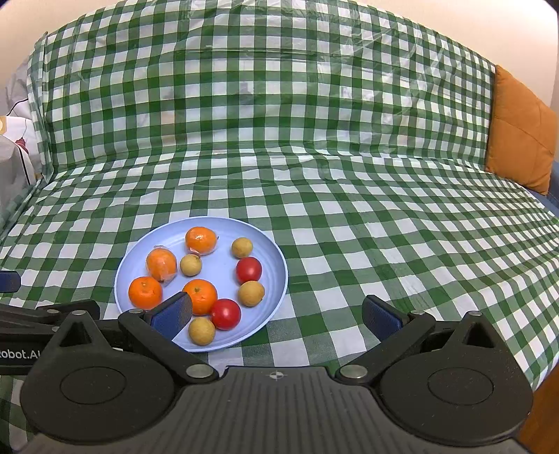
the light blue plate at column 273, row 251 distance from viewpoint:
31.4 centimeters
farthest of the spot at column 302, row 178 and the spot at column 111, row 268:
The spot at column 302, row 178
the spot at column 198, row 340 z distance from camera:
21.8 centimeters
further back: the spot at column 270, row 132 or the spot at column 313, row 315:
The spot at column 270, row 132
the light blue plate at column 273, row 251 to the spot at column 270, row 132 straight line:
38.0 centimeters
